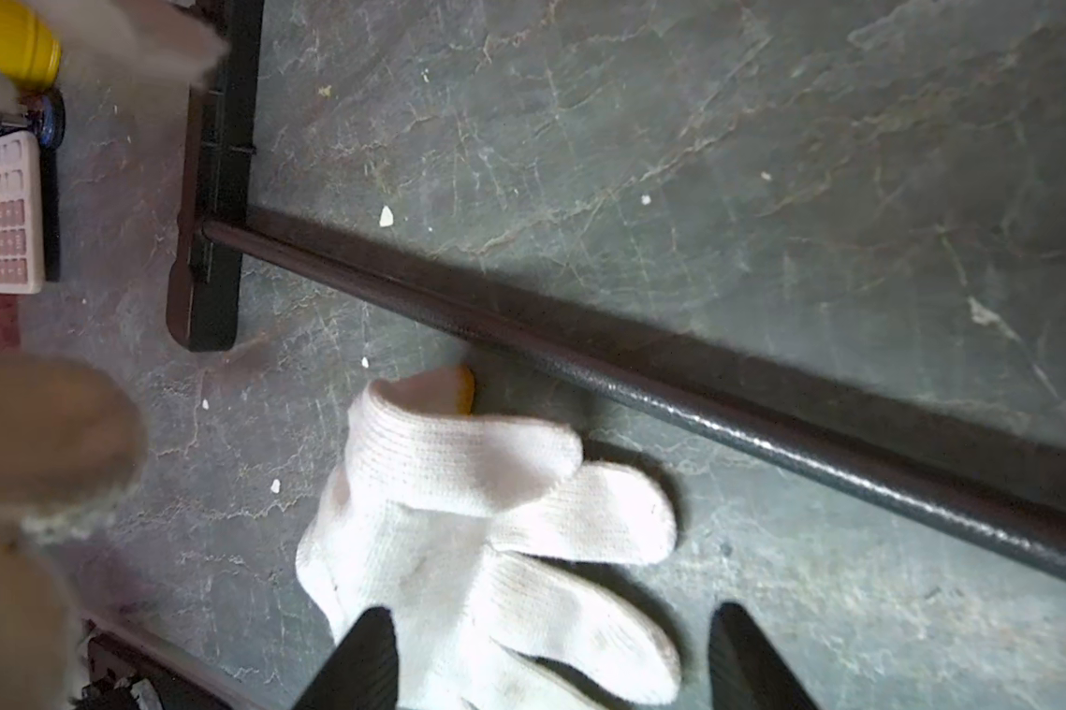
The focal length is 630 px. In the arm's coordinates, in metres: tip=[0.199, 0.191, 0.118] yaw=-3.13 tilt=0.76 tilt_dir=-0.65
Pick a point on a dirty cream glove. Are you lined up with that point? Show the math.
Dirty cream glove: at (458, 496)
Where the gripper would land if lowered straight down: (776, 470)
Offset right in the image ≈ -0.079 m
Offset up in the image ≈ -0.010 m
Image right, in the arm's axes = (cos(yaw), sin(yaw)) = (cos(-3.13), sin(-3.13)) = (-1.000, -0.012)
Image up, in the arm's axes = (-sin(yaw), cos(yaw)) = (0.012, -1.000)
Move = offset right × image right + offset up × image up = -0.079 × (-1.000, -0.012) + (-0.010) × (0.012, -1.000) = (0.079, 0.011) m
New position = tip + move = (0.199, 0.191) + (0.079, 0.011) = (0.278, 0.202) m
Distance to move = √(0.079² + 0.011²) = 0.080 m
Lined up (within 0.02 m)? 0.080 ≥ 0.02, so no
